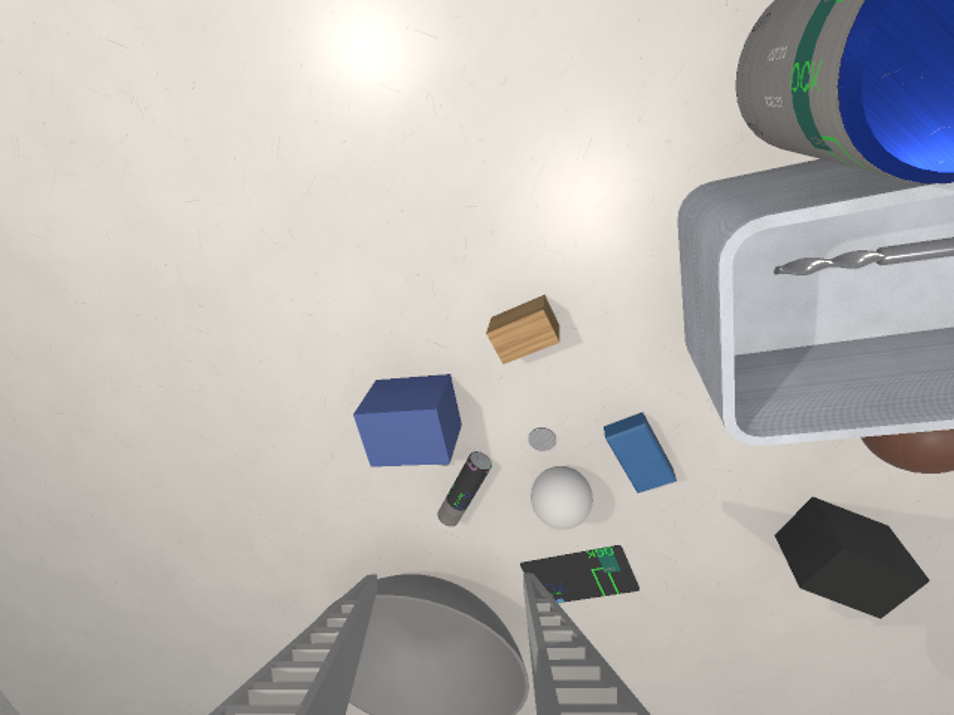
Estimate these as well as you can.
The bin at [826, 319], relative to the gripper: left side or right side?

I'm going with right.

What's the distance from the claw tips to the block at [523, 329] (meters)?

Looks like 0.175 meters.

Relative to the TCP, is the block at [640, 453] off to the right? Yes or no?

Yes

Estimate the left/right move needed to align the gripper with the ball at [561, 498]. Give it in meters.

0.061 meters to the right to line up with the ball at [561, 498].

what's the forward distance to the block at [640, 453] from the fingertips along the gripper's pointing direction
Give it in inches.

Something like 7.4 inches.

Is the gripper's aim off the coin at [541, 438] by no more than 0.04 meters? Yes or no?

No

